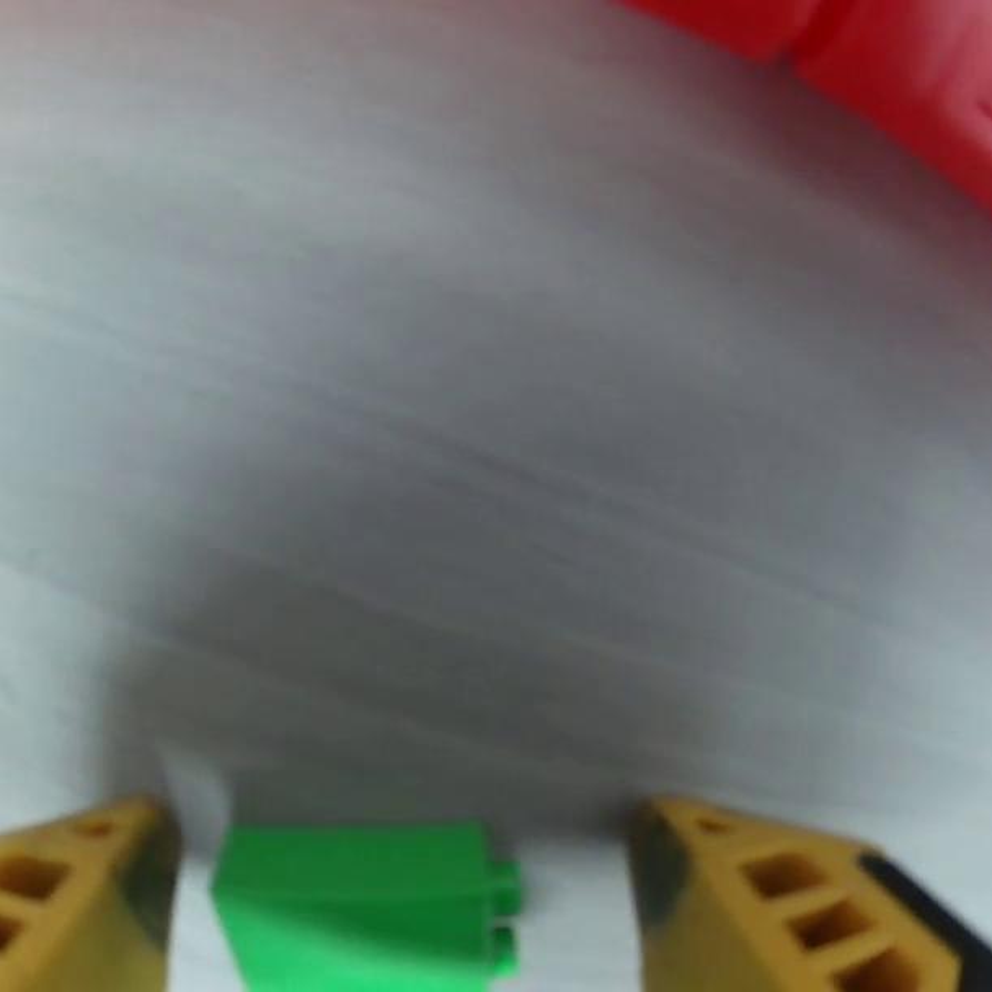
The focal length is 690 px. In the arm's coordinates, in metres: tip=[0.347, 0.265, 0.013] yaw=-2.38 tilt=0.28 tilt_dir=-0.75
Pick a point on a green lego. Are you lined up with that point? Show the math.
Green lego: at (351, 899)
Going straight down, the gripper lands at: (427, 839)
Error right in the picture: about -0.011 m
Error up in the picture: about -0.001 m
Picture right, in the arm's axes = (cos(yaw), sin(yaw)) = (cos(-2.38), sin(-2.38)) = (-0.724, -0.690)
Picture up, in the arm's axes = (-sin(yaw), cos(yaw)) = (0.690, -0.724)
Move = error right * picture right + error up * picture up = -0.011 * (-0.724, -0.690) + (-0.001) * (0.690, -0.724) = (0.007, 0.008) m
Goal = tip + move = (0.347, 0.265) + (0.007, 0.008) = (0.354, 0.273) m
Length of the move = sqrt(0.007^2 + 0.008^2) = 0.011 m
Lined up (within 0.02 m)? 0.011 < 0.02, so yes
